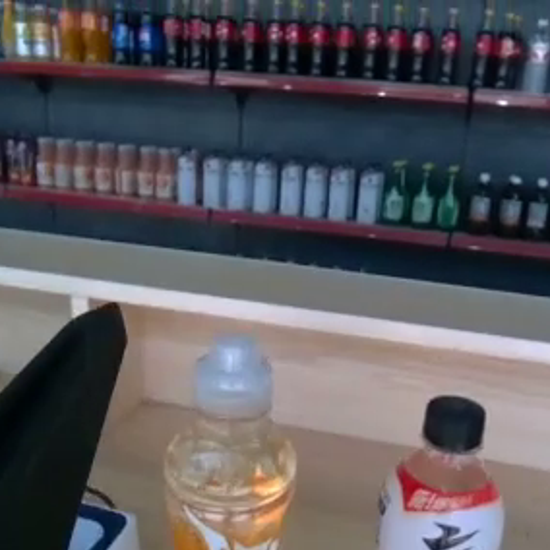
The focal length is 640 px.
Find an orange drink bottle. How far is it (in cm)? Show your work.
Location: (227, 456)
Edges: (167, 501), (289, 501)
Size in the image = 289 - 167 = 122 px
True size: about 6.3 cm
Distance = focal length * true size / size in the image = 640 * 6.3 / 122 = 33.0 cm
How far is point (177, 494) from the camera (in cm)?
32.2
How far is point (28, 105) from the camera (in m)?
2.386
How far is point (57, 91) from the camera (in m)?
2.349
